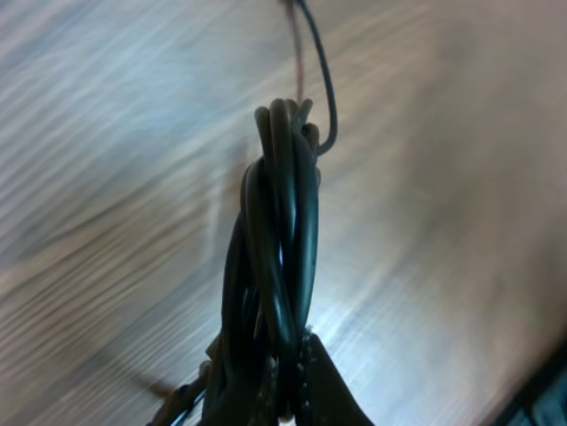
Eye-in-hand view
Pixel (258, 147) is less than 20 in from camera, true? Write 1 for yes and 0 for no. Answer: 1
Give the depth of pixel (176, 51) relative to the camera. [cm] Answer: 24.1
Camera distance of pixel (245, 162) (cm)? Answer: 26.2
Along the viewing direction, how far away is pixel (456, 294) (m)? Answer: 0.331
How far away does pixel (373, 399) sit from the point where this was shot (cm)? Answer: 31.5
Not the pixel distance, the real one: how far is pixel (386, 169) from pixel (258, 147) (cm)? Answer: 10.4
